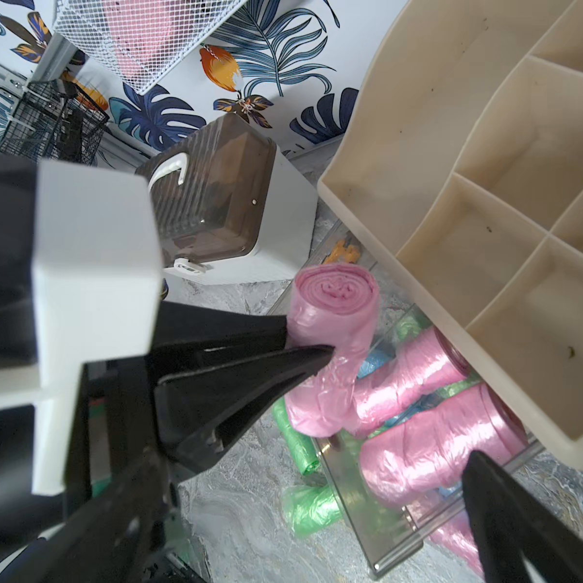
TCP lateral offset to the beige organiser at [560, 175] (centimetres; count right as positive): 12.1
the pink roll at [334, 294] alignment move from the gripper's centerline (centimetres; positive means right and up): [0.9, 0.5]
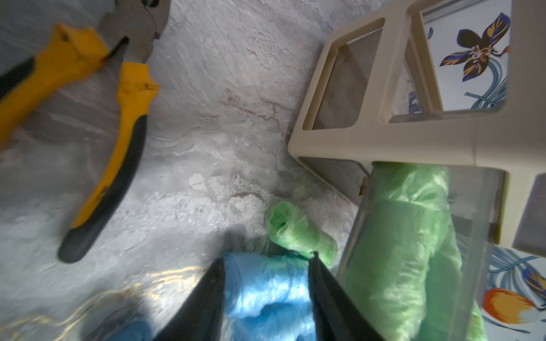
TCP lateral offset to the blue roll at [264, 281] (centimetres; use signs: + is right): -0.4
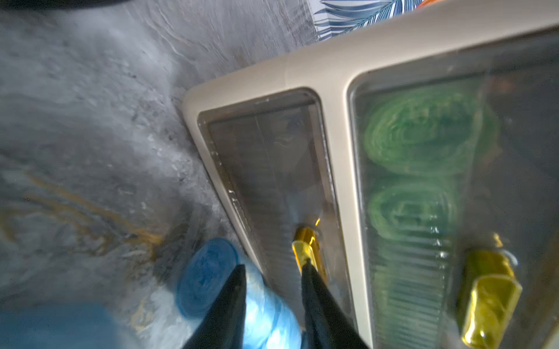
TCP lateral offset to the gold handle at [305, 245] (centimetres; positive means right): 1.5
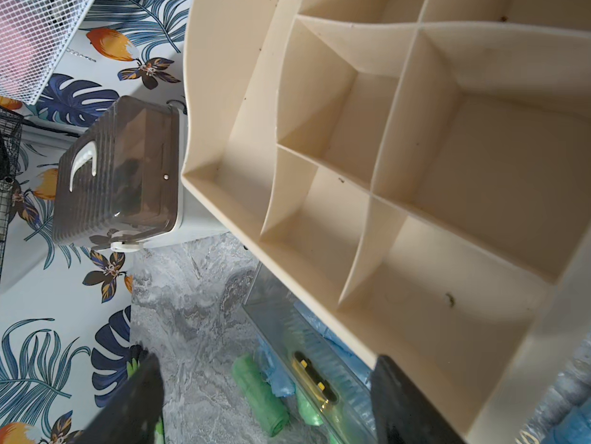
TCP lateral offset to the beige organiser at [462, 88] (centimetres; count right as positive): 7.3
